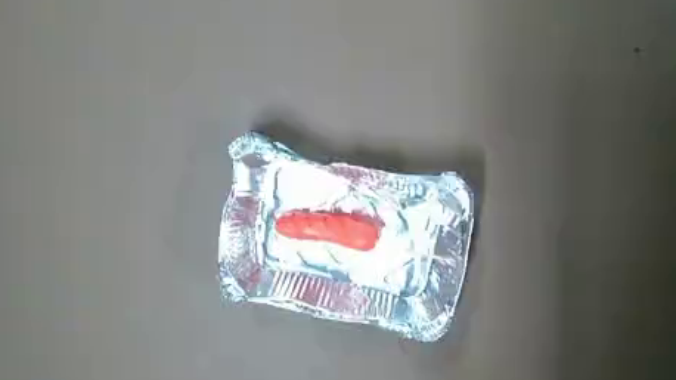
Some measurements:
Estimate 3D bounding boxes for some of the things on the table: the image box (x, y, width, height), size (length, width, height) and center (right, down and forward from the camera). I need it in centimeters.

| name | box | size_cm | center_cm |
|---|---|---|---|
| aluminum foil tray | [218, 133, 256, 209] | [21.8, 15.0, 5.0] | [0.9, 4.3, 53.0] |

